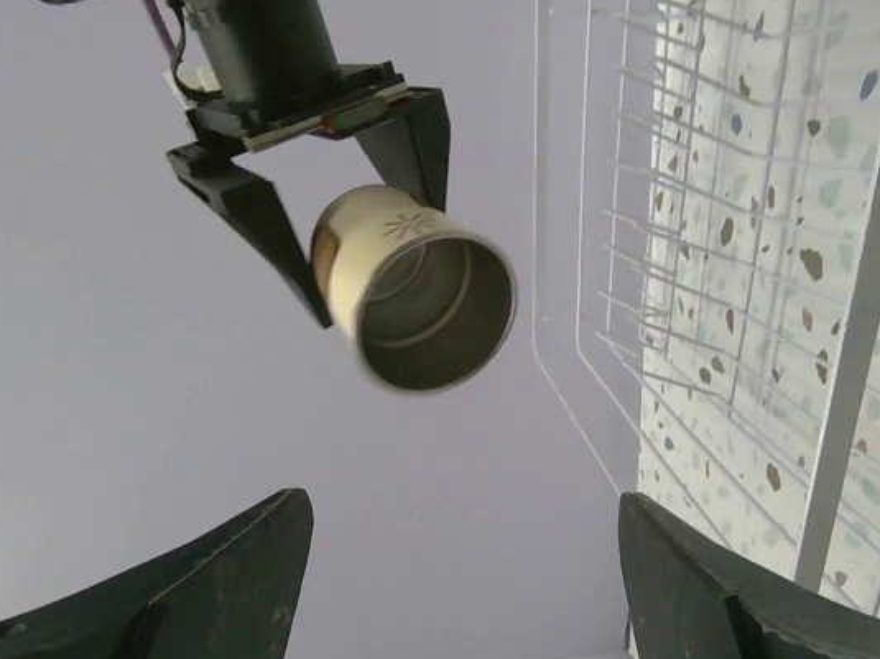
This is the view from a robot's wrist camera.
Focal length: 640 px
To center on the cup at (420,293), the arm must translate left.
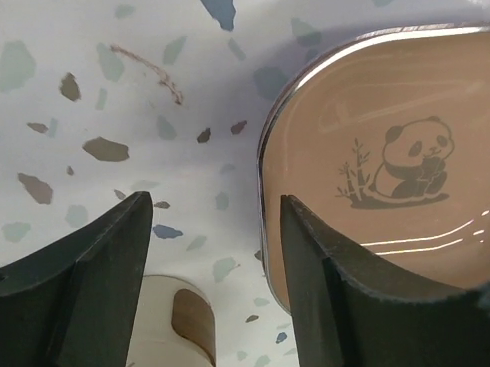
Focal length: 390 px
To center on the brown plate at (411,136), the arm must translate right.
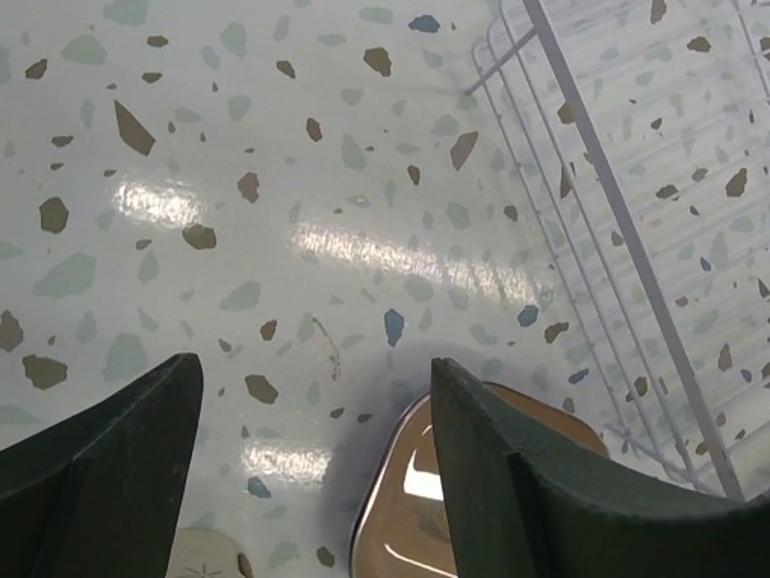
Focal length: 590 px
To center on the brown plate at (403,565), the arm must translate right.
